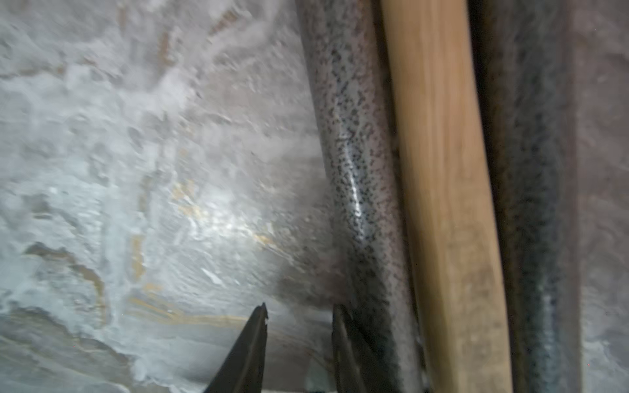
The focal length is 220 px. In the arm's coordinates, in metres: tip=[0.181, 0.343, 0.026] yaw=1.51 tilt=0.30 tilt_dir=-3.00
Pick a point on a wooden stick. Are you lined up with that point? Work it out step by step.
Wooden stick: pixel (446, 148)
Where the gripper would land: (305, 298)
Gap right in the picture ≈ 0.041 m
Gap up in the picture ≈ 0.068 m
Picture right, in the arm's axes = (cos(yaw), sin(yaw)) = (cos(1.51), sin(1.51)) = (0.061, 0.998)
Picture up, in the arm's axes = (-sin(yaw), cos(yaw)) = (-0.998, 0.061)
Move = gap right * picture right + gap up * picture up = 0.041 * (0.061, 0.998) + 0.068 * (-0.998, 0.061) = (-0.065, 0.045) m
Target = tip + move = (0.181, 0.343) + (-0.065, 0.045) = (0.116, 0.388) m
Length of the move = sqrt((-0.065)^2 + 0.045^2) = 0.079 m
Lined up (within 0.02 m)? 0.079 >= 0.02, so no
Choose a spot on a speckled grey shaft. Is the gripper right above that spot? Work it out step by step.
Speckled grey shaft: pixel (540, 322)
Where the gripper would land: (305, 298)
Gap right in the picture ≈ 0.073 m
Gap up in the picture ≈ 0.019 m (as if seen from straight overhead; perspective puts the point's pixel below the landing spot)
Picture right, in the arm's axes = (cos(yaw), sin(yaw)) = (cos(1.51), sin(1.51)) = (0.061, 0.998)
Picture up, in the arm's axes = (-sin(yaw), cos(yaw)) = (-0.998, 0.061)
Move = gap right * picture right + gap up * picture up = 0.073 * (0.061, 0.998) + 0.019 * (-0.998, 0.061) = (-0.015, 0.074) m
Target = tip + move = (0.181, 0.343) + (-0.015, 0.074) = (0.166, 0.417) m
Length of the move = sqrt((-0.015)^2 + 0.074^2) = 0.076 m
Lined up (within 0.02 m)? 0.076 >= 0.02, so no
